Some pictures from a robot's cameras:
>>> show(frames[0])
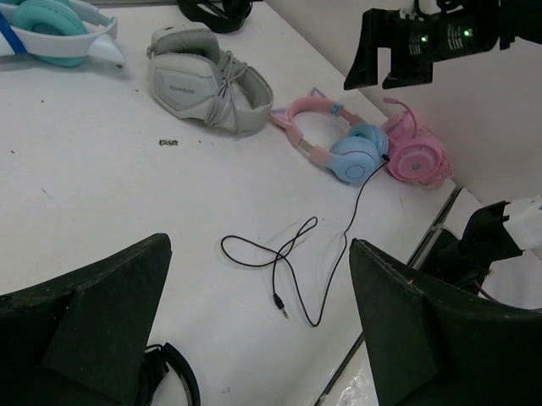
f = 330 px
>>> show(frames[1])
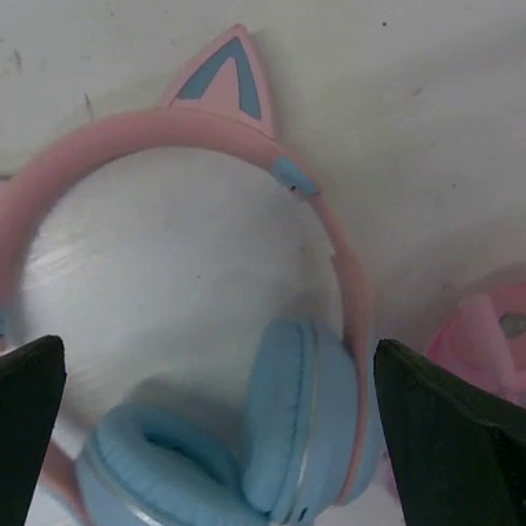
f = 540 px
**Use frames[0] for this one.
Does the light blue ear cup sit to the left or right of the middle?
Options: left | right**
right

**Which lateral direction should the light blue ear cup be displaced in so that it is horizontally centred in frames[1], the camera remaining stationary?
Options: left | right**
right

